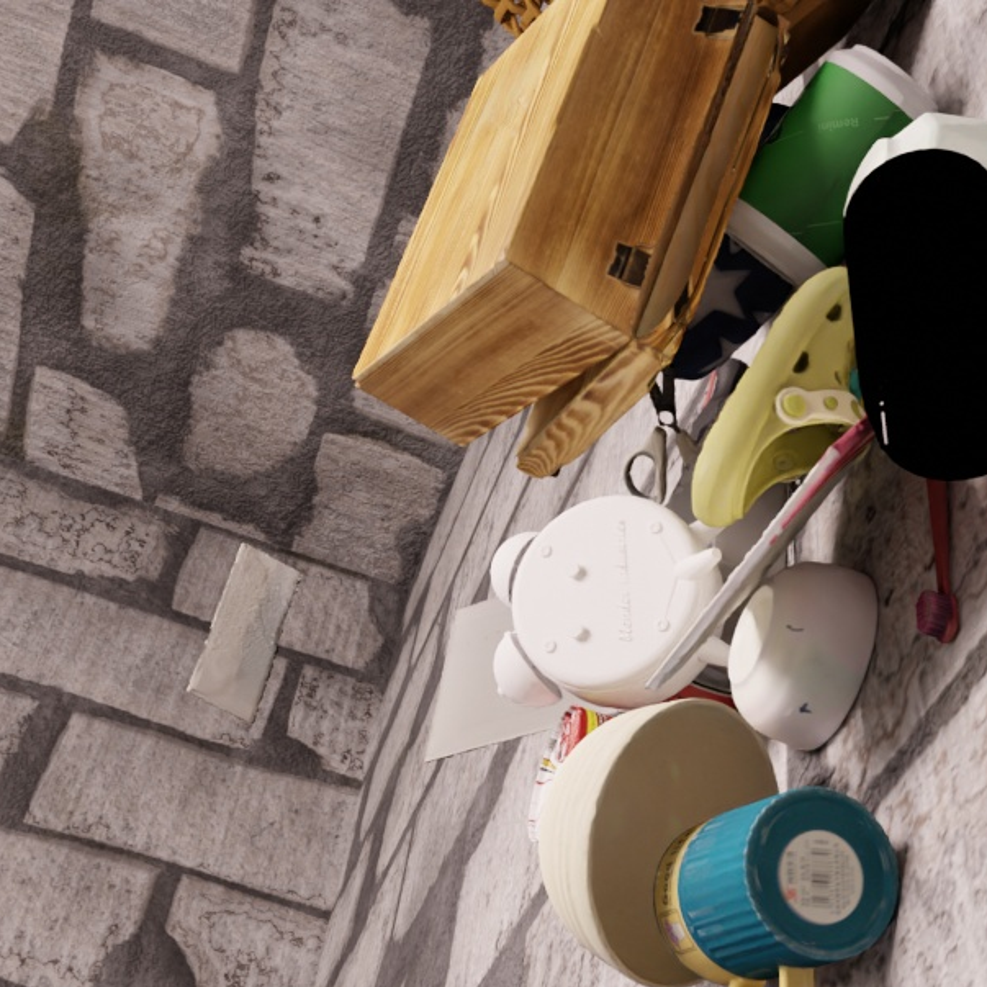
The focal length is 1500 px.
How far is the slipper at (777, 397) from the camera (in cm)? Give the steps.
Edges: (844, 268), (703, 524)
Real span across the line of sight: about 17.3 cm
Apparent span = sqrt((844 - 703)^2 + (524 - 268)^2) = 292 px
Depth = focal length * real span / apparent span = 1500 * 17.3 / 292 = 88.9 cm
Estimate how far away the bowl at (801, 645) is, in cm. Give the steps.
Edges: (801, 561), (801, 751)
Real span across the line of sight: about 10.6 cm
Apparent span = 751 - 561 = 190 px
Depth = focal length * real span / apparent span = 1500 * 10.6 / 190 = 83.7 cm
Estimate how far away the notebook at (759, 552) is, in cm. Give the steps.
Edges: (869, 420), (660, 688)
Real span across the line of sight: about 17.7 cm
Apparent span = sqrt((869 - 660)^2 + (688 - 420)^2) = 340 px
Depth = focal length * real span / apparent span = 1500 * 17.7 / 340 = 78.1 cm
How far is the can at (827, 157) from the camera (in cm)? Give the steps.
Edges: (890, 60), (763, 263)
Real span across the line of sight: about 15.5 cm
Apparent span = sqrt((890 - 763)^2 + (263 - 60)^2) = 239 px
Depth = focal length * real span / apparent span = 1500 * 15.5 / 239 = 97.3 cm
